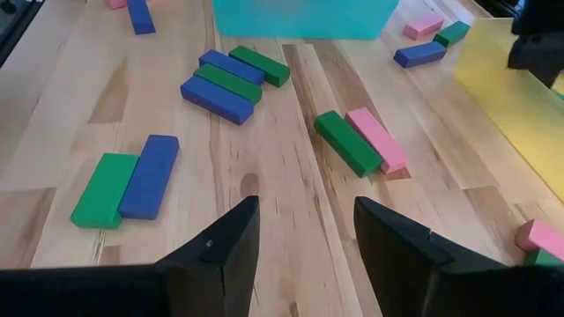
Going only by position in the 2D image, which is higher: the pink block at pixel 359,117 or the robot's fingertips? The pink block at pixel 359,117 is higher in the 2D image.
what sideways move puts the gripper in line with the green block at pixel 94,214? Just about 5.9 inches left.
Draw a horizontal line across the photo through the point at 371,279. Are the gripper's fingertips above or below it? The gripper's fingertips appear above the point at 371,279 in the photo.
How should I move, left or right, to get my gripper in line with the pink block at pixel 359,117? It's right for the pink block at pixel 359,117.
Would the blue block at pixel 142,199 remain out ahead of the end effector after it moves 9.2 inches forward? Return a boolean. false
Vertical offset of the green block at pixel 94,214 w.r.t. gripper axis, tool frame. Just 2.1 inches down.
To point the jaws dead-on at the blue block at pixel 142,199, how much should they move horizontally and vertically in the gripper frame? The gripper should go 4.7 inches left and 1.9 inches down.
